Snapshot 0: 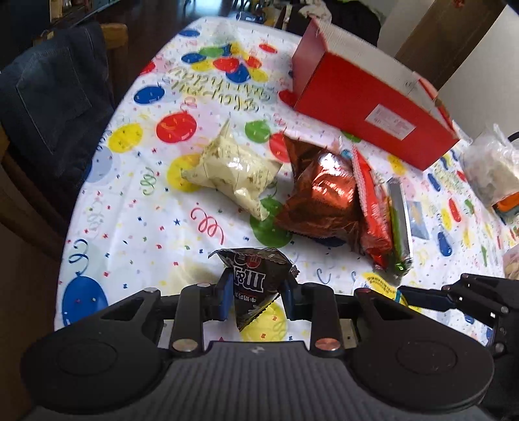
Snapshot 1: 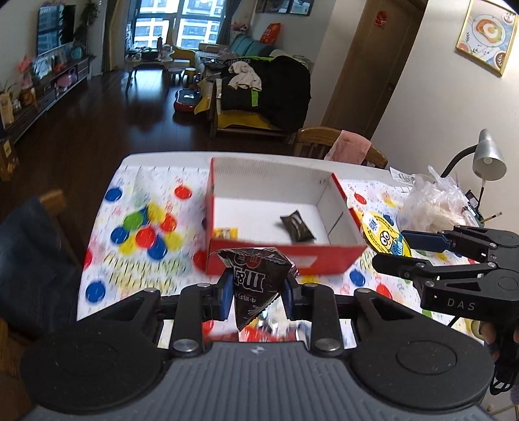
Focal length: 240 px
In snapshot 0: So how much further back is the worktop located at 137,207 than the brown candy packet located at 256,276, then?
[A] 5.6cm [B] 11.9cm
[A]
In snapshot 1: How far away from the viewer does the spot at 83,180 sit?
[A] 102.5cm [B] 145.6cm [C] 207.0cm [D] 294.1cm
[B]
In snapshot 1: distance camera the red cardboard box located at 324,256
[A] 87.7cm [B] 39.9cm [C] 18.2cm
[B]
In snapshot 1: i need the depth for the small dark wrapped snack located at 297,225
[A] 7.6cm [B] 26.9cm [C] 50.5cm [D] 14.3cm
[C]
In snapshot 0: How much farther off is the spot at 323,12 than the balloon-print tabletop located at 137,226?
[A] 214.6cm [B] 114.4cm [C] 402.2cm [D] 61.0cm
[B]
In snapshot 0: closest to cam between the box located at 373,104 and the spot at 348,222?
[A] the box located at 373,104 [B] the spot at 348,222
[B]
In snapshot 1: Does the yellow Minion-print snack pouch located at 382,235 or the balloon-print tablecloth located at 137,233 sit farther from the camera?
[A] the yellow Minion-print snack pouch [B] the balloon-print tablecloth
[B]
